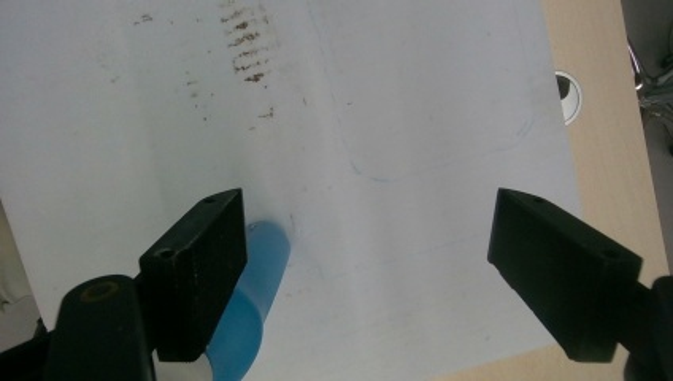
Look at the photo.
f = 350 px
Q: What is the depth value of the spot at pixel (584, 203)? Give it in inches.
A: 13.0
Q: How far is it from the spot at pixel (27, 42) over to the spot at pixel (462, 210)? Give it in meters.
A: 0.400
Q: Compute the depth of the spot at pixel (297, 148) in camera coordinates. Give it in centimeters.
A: 30.4
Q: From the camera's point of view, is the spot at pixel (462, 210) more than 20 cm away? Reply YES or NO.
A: YES
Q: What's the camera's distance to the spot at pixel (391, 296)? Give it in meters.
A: 0.318
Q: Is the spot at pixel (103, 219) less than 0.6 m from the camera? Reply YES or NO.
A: YES
